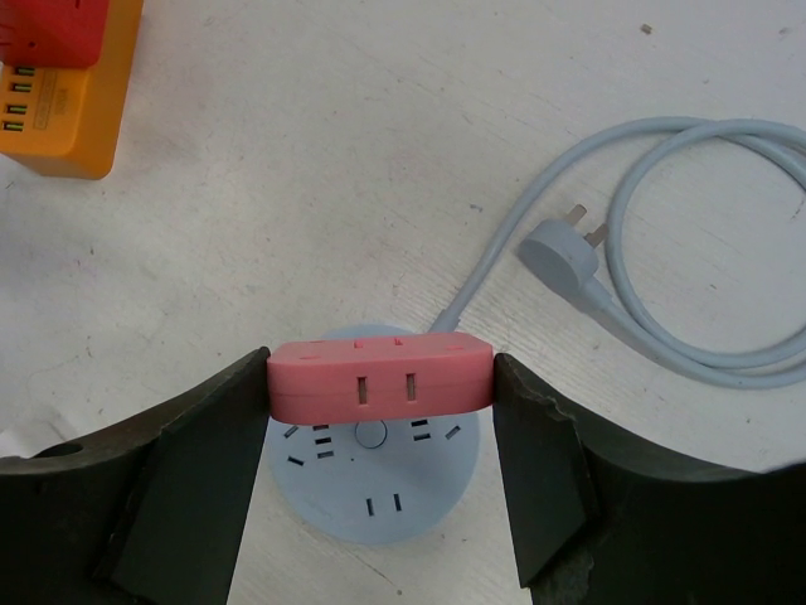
fingertips to the pink plug adapter @ (379, 376) - 20 mm
